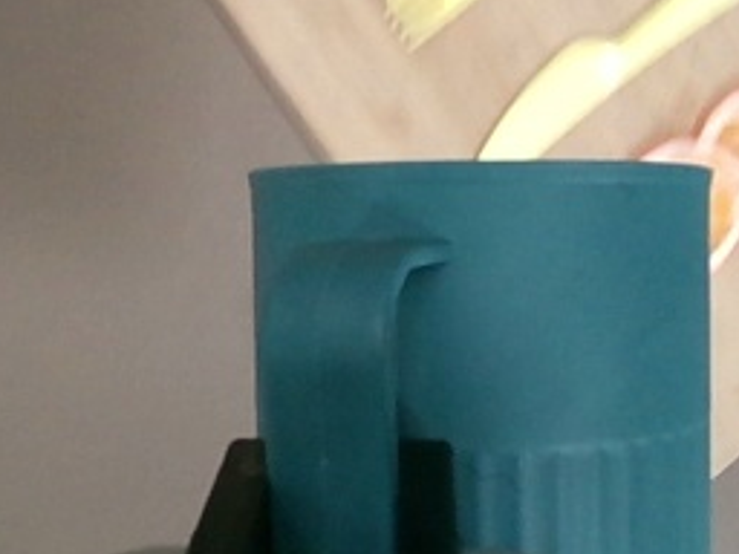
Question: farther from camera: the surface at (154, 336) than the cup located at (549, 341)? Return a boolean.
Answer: True

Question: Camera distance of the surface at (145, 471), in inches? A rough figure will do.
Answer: Estimated at 17 in.

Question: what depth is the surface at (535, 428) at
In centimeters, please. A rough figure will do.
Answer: That's 15 cm.

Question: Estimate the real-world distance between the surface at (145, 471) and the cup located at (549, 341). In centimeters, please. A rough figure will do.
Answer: ~30 cm

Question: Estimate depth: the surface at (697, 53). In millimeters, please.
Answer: I'd estimate 426 mm.

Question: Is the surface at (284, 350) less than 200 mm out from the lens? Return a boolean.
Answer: True

